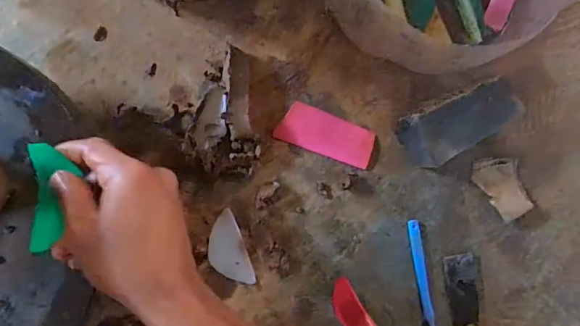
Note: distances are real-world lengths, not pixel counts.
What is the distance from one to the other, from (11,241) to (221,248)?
18.8 cm

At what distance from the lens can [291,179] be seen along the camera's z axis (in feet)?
1.515

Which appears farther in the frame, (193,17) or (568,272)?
(568,272)

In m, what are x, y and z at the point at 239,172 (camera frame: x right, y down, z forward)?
(-0.053, 0.010, 0.447)

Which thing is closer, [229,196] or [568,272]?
[229,196]

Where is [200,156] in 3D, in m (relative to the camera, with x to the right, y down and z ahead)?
(-0.093, -0.006, 0.437)

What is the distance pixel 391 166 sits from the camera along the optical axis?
1.562ft

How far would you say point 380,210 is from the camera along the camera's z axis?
0.476 meters

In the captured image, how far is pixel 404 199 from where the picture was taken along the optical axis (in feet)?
1.574

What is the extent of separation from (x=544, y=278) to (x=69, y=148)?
0.518 m

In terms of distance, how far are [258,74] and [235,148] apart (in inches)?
3.22

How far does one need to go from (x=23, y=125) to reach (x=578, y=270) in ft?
1.991

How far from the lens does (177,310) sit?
0.273 metres

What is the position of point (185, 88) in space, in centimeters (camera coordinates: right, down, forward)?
(-11.1, -8.0, 45.2)

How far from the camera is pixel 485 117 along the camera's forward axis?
0.439 meters

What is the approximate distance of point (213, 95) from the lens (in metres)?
0.443

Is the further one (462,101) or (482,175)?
(482,175)

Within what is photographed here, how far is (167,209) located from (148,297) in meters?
0.061

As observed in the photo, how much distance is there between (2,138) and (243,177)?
215 mm

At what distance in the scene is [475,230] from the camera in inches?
19.13

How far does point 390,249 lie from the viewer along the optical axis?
1.564ft
